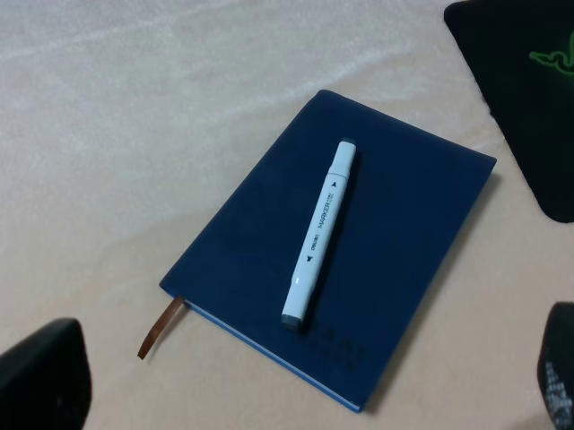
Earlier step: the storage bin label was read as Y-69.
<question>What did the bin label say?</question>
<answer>Y-69</answer>
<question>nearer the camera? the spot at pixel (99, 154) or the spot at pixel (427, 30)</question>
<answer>spot at pixel (99, 154)</answer>
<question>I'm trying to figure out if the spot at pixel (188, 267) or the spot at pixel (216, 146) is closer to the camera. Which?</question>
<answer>spot at pixel (188, 267)</answer>
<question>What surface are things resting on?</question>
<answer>A light beige surface</answer>
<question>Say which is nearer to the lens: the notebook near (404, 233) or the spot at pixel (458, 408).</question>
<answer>spot at pixel (458, 408)</answer>
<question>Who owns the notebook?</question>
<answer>I can't tell from the photo who owns the notebook.</answer>
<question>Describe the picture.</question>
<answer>A white marker with dark ends lies on a closed dark blue notebook with a brown ribbon, with part of a black mat with a green logo at the upper right and dark gripper tips at the lower edges.</answer>
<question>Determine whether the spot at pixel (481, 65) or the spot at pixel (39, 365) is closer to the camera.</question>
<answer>spot at pixel (39, 365)</answer>
